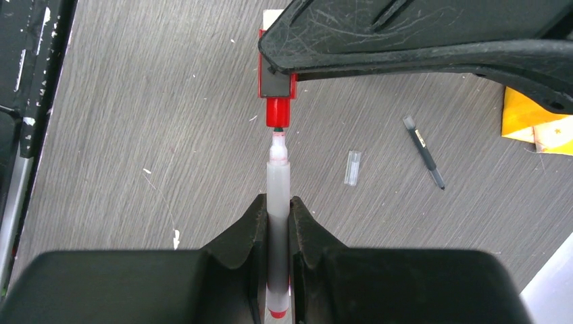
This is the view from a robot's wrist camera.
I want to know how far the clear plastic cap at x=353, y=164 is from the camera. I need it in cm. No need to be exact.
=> That's 34 centimeters.
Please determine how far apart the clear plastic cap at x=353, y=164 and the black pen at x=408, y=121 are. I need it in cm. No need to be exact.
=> Approximately 8 centimeters.
